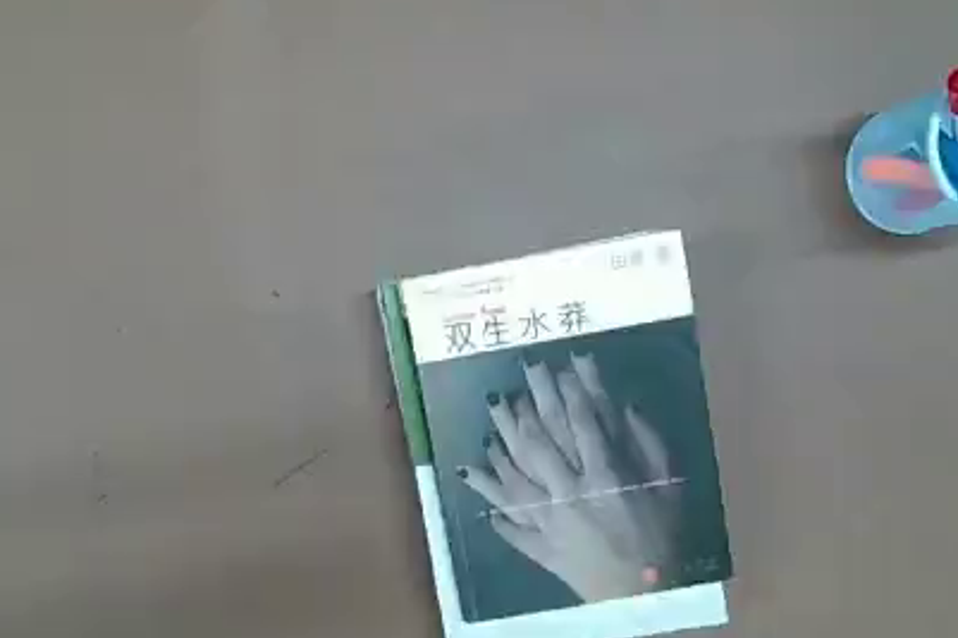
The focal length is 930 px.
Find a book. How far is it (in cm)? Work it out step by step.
Position in the image: (548, 381)
Edges: (417, 479), (710, 422)
Apparent size = sqrt((710 - 417)^2 + (479 - 422)^2) = 298 px
Actual size: about 17.7 cm
Distance = focal length * actual size / apparent size = 930 * 17.7 / 298 = 55.2 cm
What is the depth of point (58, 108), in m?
0.584
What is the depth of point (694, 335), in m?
0.538
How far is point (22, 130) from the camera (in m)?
0.585
